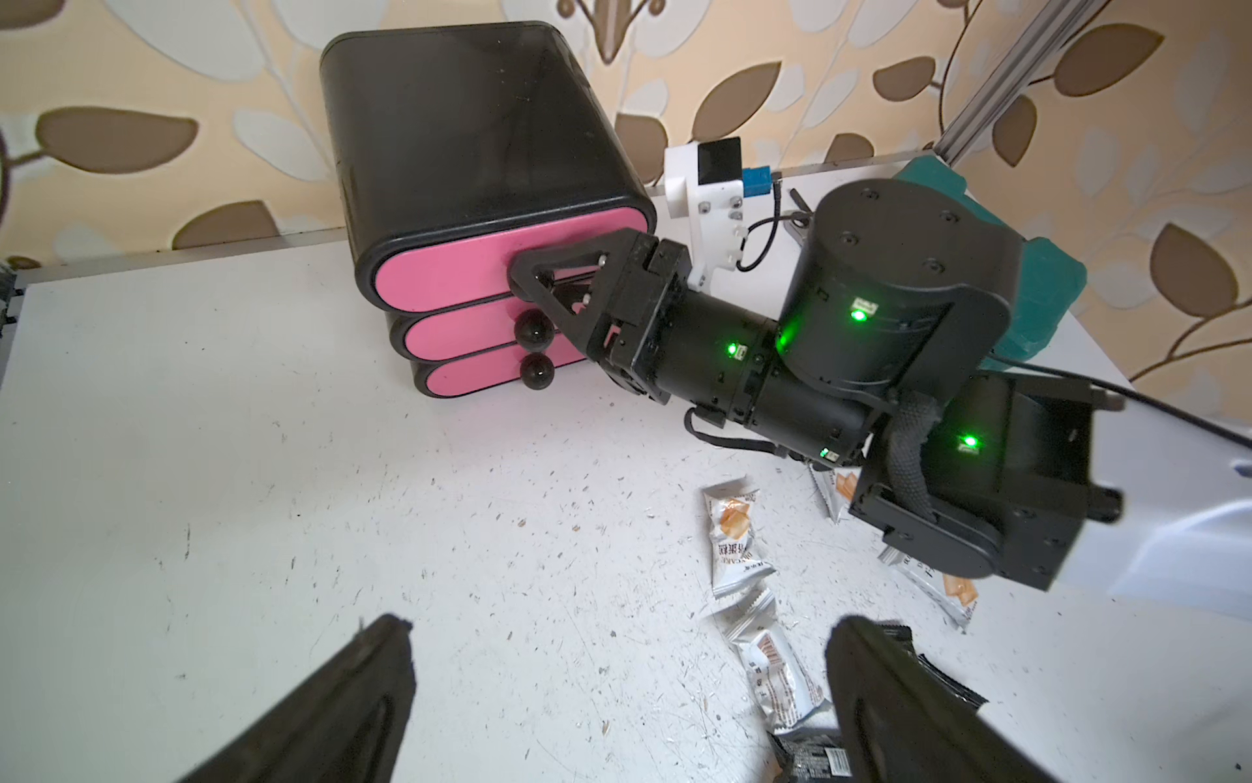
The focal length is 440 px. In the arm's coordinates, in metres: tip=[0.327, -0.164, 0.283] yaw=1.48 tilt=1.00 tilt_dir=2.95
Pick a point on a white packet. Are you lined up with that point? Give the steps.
White packet: at (728, 498)
Spot straight below the gripper: (570, 650)
Gap right in the picture ≈ 0.129 m
Gap up in the picture ≈ 0.107 m
Picture right, in the arm's axes = (cos(yaw), sin(yaw)) = (cos(1.48), sin(1.48)) = (0.091, 0.996)
Picture up, in the arm's axes = (-sin(yaw), cos(yaw)) = (-0.996, 0.091)
Move = gap right · picture right + gap up · picture up = 0.129 · (0.091, 0.996) + 0.107 · (-0.996, 0.091) = (-0.095, 0.138) m
New position = tip + move = (0.327, -0.164) + (-0.095, 0.138) = (0.232, -0.026) m
Length of the move = √((-0.095)² + 0.138²) = 0.168 m
Lined up (within 0.02 m)? 0.168 ≥ 0.02, so no
